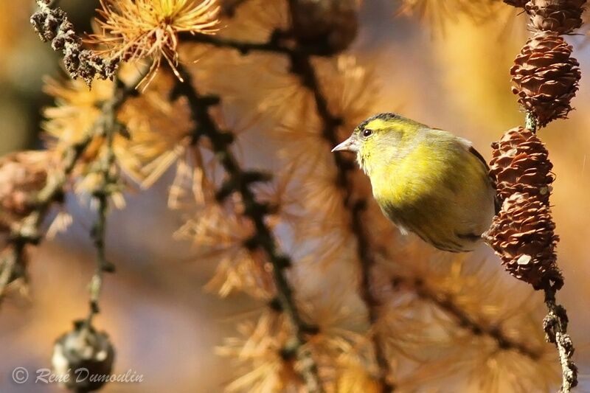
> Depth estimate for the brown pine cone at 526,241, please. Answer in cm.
33.8 cm.
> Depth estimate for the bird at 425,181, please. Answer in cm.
49.2 cm.
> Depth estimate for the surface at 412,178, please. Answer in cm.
49.4 cm.
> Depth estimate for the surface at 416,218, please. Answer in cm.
48.9 cm.
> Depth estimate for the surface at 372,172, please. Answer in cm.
50.2 cm.
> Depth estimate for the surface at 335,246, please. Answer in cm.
50.6 cm.
